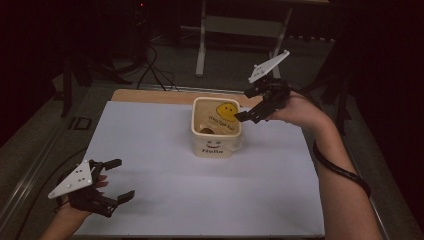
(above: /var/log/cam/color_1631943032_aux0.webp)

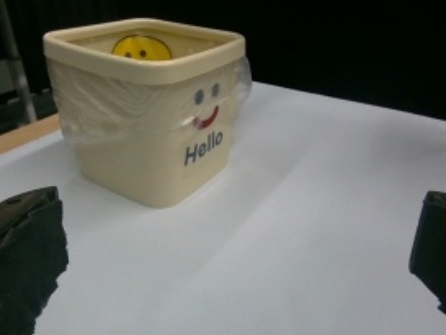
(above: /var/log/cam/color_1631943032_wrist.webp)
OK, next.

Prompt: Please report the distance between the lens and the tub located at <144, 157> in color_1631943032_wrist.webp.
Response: Roughly 33.3 cm.

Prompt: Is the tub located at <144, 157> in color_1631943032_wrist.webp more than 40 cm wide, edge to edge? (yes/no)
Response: No.

